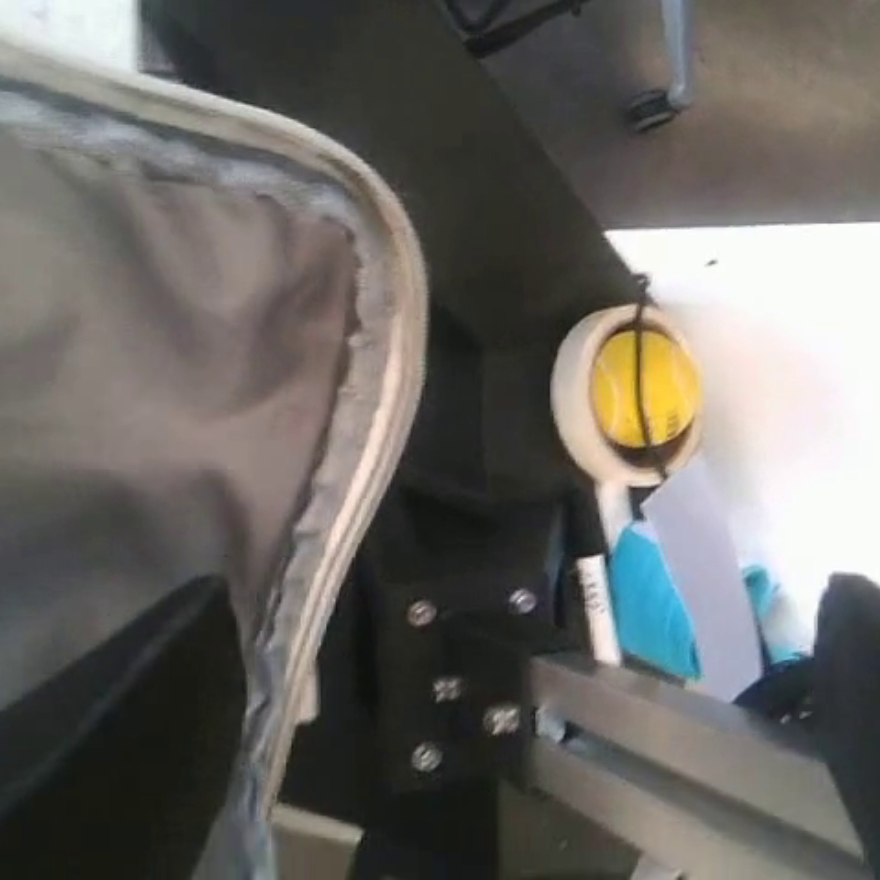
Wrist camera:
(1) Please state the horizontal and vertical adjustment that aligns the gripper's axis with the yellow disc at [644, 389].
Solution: right: 2.5 inches; down: 3.3 inches
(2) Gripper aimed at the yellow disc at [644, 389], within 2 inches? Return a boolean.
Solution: false
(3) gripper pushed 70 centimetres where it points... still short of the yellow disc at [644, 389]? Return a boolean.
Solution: false
